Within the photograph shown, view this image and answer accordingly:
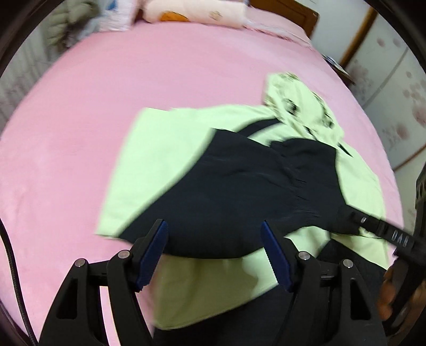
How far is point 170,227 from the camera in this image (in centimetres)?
17.5

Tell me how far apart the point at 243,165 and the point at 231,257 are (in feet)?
0.417

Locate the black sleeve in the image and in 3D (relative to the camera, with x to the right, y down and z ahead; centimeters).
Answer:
(226, 191), at (1.8, 1.4, 21.3)

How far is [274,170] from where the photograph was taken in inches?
9.57

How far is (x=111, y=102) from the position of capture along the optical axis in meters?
0.280

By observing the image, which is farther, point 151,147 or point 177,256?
point 151,147

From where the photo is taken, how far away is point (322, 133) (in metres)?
0.315

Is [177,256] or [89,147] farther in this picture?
[89,147]

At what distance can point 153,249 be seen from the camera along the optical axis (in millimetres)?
83

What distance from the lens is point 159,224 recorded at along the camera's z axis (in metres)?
0.102

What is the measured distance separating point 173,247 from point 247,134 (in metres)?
0.220

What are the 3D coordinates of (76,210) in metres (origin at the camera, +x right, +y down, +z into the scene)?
(-0.206, 0.044, 0.180)

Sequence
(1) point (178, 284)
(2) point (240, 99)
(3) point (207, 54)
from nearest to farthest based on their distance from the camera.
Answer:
(1) point (178, 284) < (2) point (240, 99) < (3) point (207, 54)

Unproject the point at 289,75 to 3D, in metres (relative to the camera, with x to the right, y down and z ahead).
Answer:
(0.232, -0.323, 0.385)

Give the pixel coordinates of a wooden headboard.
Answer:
(290, 13)

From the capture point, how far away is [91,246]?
16.6cm

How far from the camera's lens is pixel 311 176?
0.858 ft

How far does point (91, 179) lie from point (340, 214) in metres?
0.434

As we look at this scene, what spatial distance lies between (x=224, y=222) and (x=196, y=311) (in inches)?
4.61
